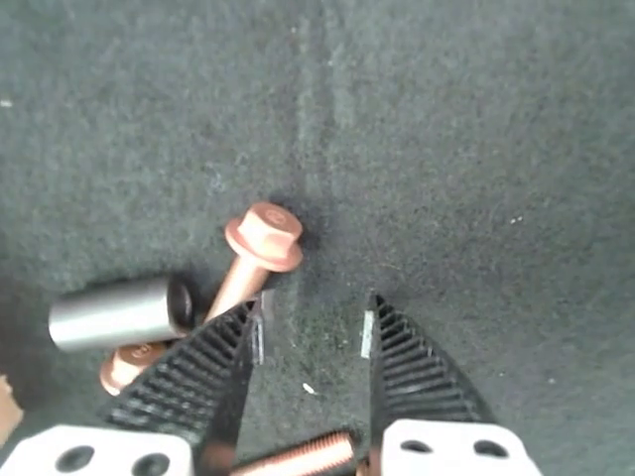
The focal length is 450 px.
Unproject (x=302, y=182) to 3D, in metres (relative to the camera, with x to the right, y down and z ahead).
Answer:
(-0.004, -0.015, 0.121)

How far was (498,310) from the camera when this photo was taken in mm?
137

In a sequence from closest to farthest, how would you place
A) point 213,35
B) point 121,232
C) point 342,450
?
1. point 213,35
2. point 121,232
3. point 342,450

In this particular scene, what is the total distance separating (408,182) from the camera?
119mm

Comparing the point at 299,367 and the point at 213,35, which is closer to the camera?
the point at 213,35

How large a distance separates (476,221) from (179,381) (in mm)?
85

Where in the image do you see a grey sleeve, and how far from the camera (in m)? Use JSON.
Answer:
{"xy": [120, 312], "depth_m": 0.129}

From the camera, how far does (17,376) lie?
16.5 centimetres

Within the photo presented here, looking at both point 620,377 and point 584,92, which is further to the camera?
point 620,377

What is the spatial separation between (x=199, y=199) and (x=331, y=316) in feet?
0.180

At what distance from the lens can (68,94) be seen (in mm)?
113

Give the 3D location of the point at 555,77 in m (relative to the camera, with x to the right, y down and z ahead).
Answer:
(0.055, -0.037, 0.104)

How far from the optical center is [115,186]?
0.125 metres

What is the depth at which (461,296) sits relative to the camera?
5.33 inches

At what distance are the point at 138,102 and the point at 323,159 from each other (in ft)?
0.160

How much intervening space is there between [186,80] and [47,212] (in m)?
0.060

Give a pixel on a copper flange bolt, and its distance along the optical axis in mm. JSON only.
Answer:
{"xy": [260, 253], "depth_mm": 120}

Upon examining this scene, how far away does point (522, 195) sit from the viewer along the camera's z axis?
0.119m

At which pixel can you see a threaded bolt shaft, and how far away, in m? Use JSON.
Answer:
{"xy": [299, 457], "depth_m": 0.168}

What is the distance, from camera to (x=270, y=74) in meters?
0.107
